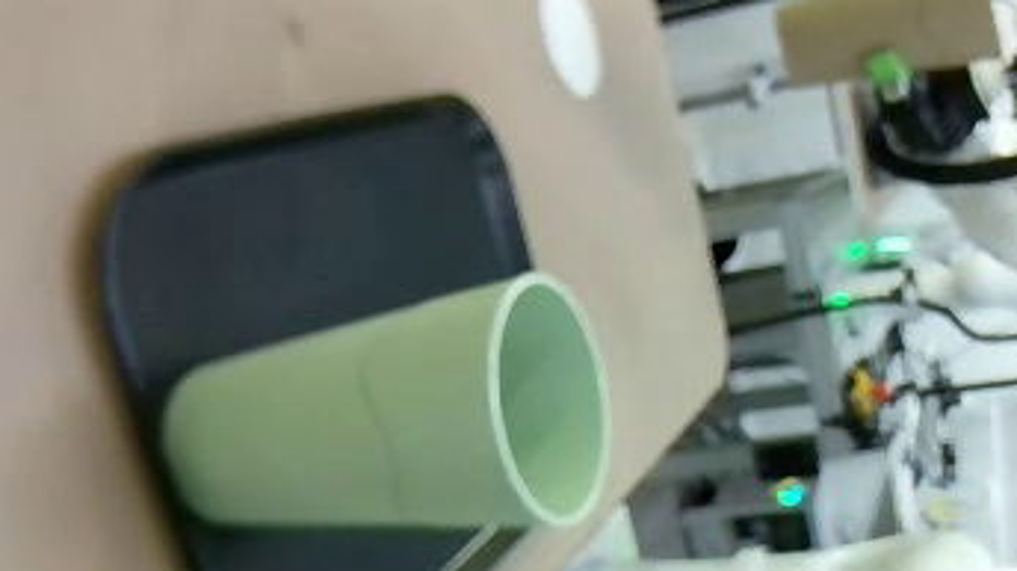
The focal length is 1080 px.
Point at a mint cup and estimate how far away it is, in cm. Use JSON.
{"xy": [456, 409], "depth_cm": 33.0}
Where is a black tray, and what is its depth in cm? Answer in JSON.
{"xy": [267, 235], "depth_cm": 46.6}
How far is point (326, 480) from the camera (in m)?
0.367
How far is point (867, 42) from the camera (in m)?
0.727
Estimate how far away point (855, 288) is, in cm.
240.3
